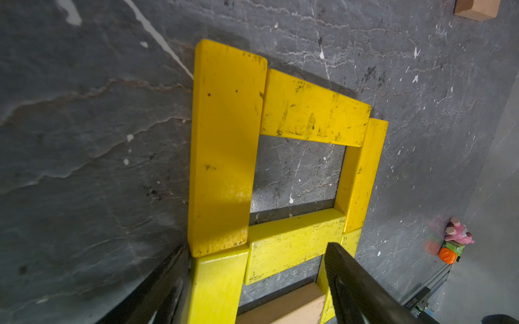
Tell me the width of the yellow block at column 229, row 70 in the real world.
About 3.0 cm

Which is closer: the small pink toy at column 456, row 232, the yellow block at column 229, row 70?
The yellow block

